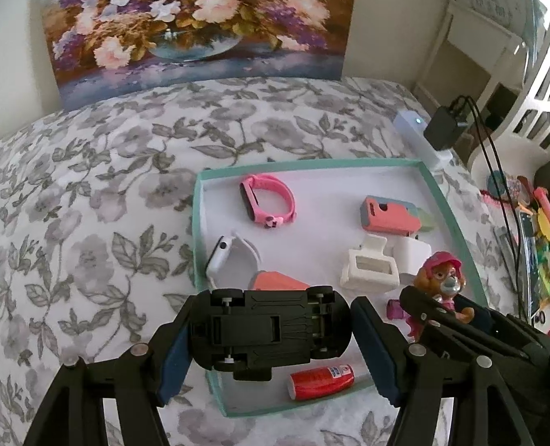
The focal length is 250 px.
**Question:** Less than 0.072 m from the camera: is that where the spot at pixel (449, 323) is?
**Answer:** no

**Question:** Measure how far the spot at pixel (310, 208) and the red can located at (321, 381) are from each other. Round it.
**Answer:** roughly 0.18 m

**Question:** Is the black toy car located at (269, 334) in excess of 0.2 m from the lens?
**Answer:** no

**Question:** whats closer to the camera the spot at pixel (290, 168) or the red can located at (321, 381)
**Answer:** the red can located at (321, 381)

**Question:** Measure the straight-line distance from the spot at pixel (375, 182) to the spot at pixel (369, 153). Round it.
**Answer:** roughly 0.06 m

**Question:** Tell me which of the spot at pixel (263, 78) and the spot at pixel (369, 153) is more distant from the lens.
**Answer:** the spot at pixel (263, 78)

